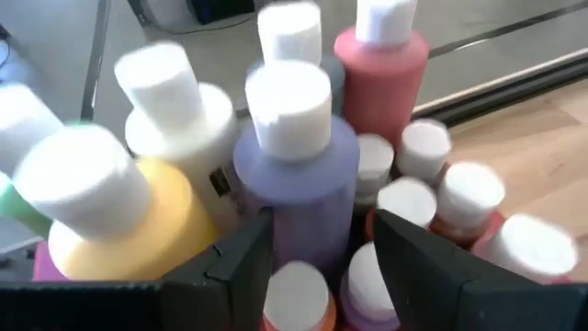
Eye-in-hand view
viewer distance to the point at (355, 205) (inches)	6.5
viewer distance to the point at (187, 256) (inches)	4.2
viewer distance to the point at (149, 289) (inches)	1.4
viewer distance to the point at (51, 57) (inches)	86.4
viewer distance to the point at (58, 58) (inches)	85.7
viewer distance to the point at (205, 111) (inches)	5.0
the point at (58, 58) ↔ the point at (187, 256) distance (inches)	111.1
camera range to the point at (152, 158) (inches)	4.8
